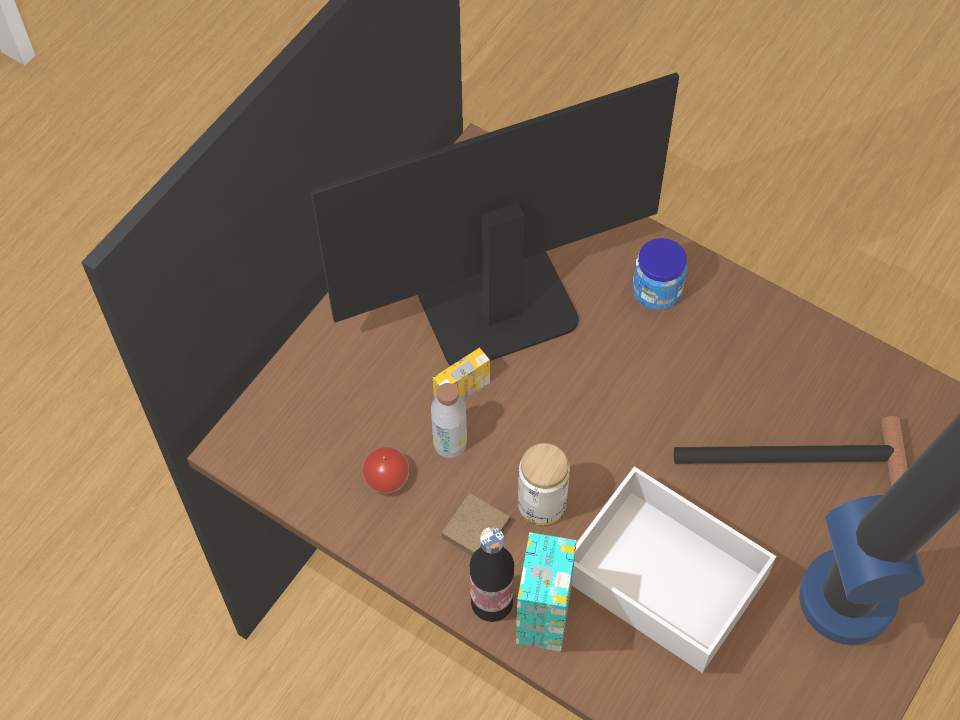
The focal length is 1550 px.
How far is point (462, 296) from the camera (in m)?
2.44
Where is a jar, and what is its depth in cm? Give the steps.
Location: (543, 484)
Endpoints: (519, 482), (567, 485)
Apparent span = √((567 − 519)² + (485 − 482)²) = 48 px
Physical span ≈ 6.7 cm
Distance = focal length × physical span / apparent span = 1550 × 6.7 / 48 = 216.4 cm
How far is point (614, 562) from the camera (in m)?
2.23
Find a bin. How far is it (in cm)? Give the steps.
Location: (669, 568)
Endpoints: (629, 623), (704, 511)
Apparent span = √((704 − 629)² + (623 − 511)²) = 135 px
Physical span ≈ 19.0 cm
Distance = focal length × physical span / apparent span = 1550 × 19.0 / 135 = 218.1 cm
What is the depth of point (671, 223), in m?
3.52
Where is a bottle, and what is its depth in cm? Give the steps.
Location: (492, 577)
Endpoints: (470, 574), (513, 574)
Apparent span = 513 − 470 = 43 px
Physical span ≈ 5.7 cm
Distance = focal length × physical span / apparent span = 1550 × 5.7 / 43 = 205.5 cm
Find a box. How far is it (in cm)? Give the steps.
Location: (545, 591)
Endpoints: (519, 587), (569, 595)
Apparent span = √((569 − 519)² + (595 − 587)²) = 51 px
Physical span ≈ 6.6 cm
Distance = focal length × physical span / apparent span = 1550 × 6.6 / 51 = 200.6 cm
